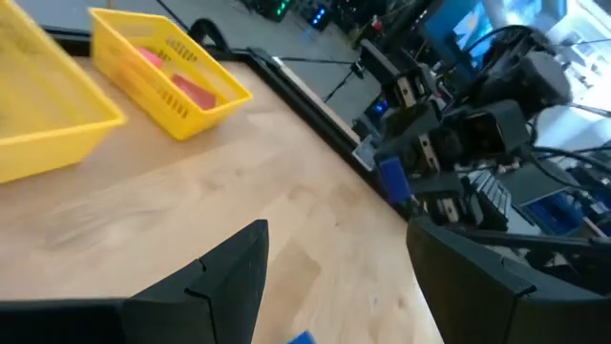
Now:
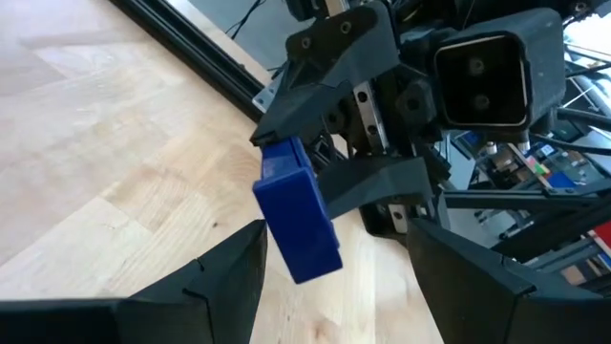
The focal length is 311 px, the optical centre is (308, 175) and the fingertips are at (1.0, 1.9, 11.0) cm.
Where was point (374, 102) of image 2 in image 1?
[431, 146]
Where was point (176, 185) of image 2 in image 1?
[313, 197]
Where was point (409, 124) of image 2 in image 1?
[450, 156]
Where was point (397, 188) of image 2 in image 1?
[444, 187]
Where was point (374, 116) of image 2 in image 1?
[431, 153]
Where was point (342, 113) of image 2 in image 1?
[415, 152]
